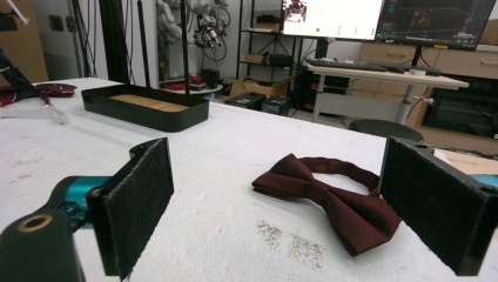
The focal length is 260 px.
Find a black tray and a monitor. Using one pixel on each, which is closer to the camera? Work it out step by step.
Black tray: pixel (170, 121), depth ~ 34.9 cm
Monitor: pixel (343, 20), depth ~ 157.1 cm
Depths: 34.9 < 157.1
Closer: black tray
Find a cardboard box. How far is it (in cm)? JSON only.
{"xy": [244, 85], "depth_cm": 273.4}
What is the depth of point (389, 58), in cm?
217.3
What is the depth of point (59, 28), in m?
1.826
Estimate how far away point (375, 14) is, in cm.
153.0
